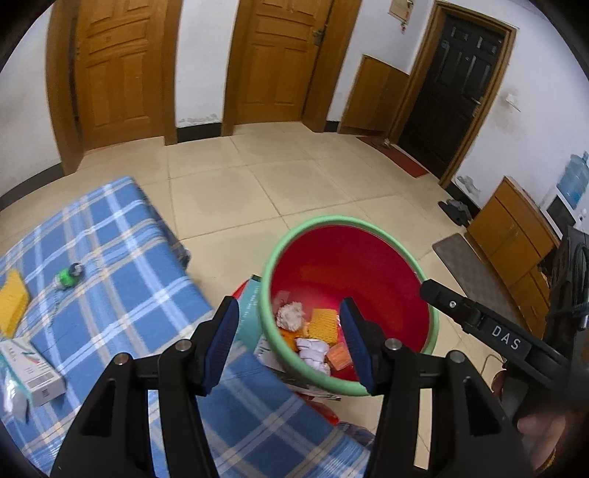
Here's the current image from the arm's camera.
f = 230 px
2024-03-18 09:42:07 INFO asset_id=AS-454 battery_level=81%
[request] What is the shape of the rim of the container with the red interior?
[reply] The rim of the container is round.
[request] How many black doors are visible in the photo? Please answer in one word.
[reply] One
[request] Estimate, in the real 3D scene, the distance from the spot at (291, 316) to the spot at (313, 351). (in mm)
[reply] 82 millimeters
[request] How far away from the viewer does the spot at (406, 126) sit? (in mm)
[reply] 2138 millimeters
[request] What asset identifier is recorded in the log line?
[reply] The identifier is AS-454.
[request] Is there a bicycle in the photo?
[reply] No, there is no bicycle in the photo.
